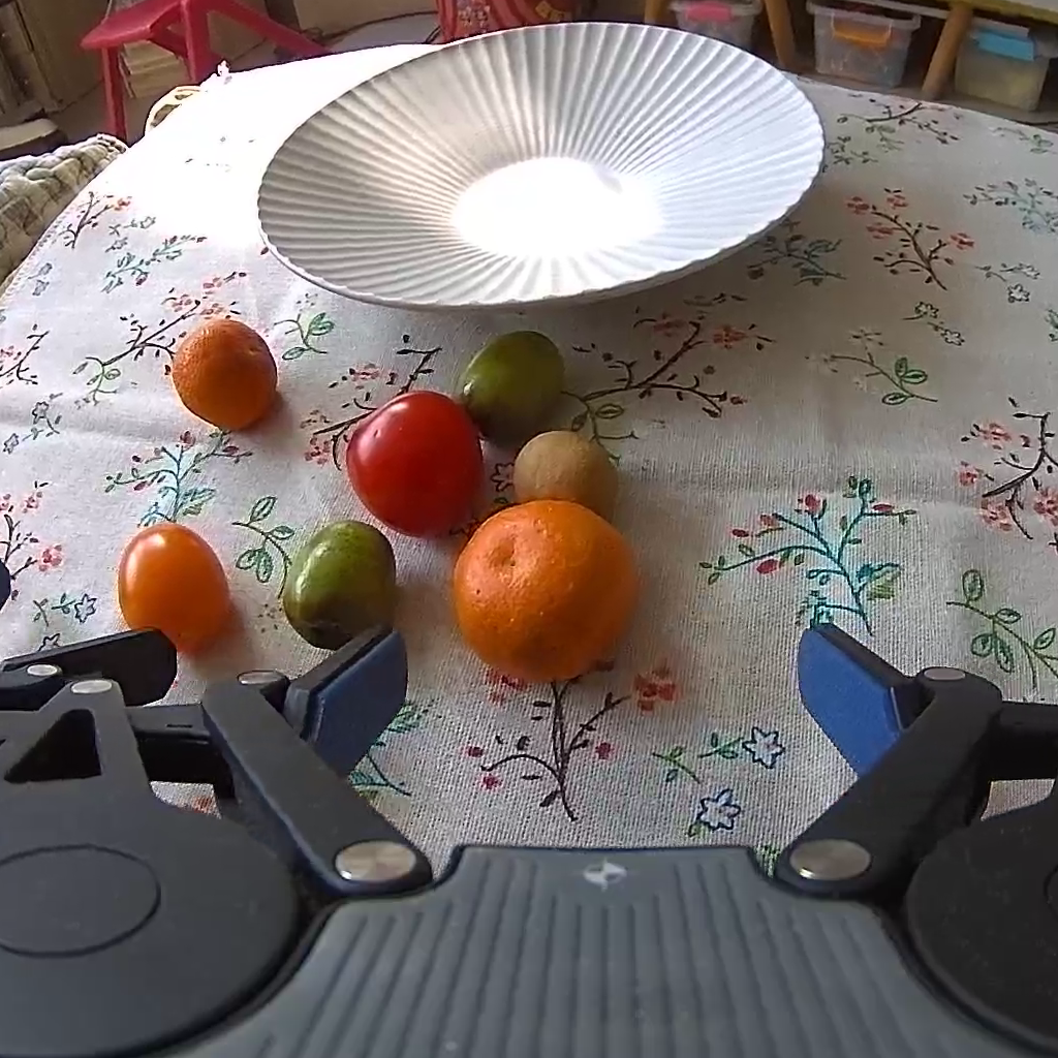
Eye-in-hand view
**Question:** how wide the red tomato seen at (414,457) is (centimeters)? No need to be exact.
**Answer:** 4 cm

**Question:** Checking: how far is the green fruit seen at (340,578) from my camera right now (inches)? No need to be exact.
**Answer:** 7 in

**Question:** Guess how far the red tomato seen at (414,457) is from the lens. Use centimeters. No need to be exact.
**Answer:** 19 cm

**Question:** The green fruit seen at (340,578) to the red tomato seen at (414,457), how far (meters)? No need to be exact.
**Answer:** 0.04 m

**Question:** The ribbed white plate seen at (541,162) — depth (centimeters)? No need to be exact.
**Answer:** 31 cm

